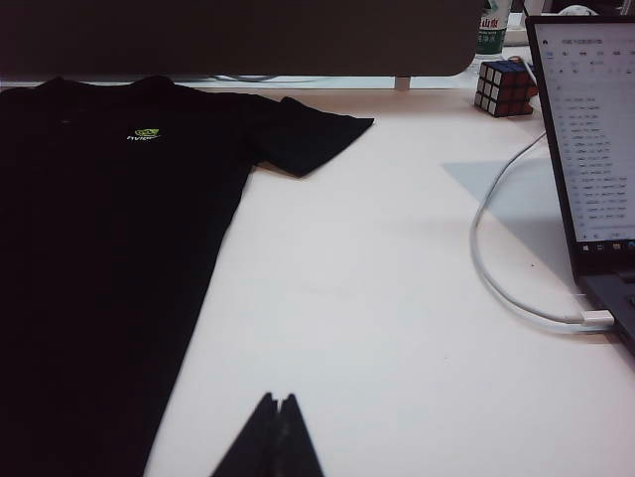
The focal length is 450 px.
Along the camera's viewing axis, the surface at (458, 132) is 0.570 m out.
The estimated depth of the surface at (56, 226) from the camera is 0.375 m.
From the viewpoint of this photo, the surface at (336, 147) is 0.528 m away.
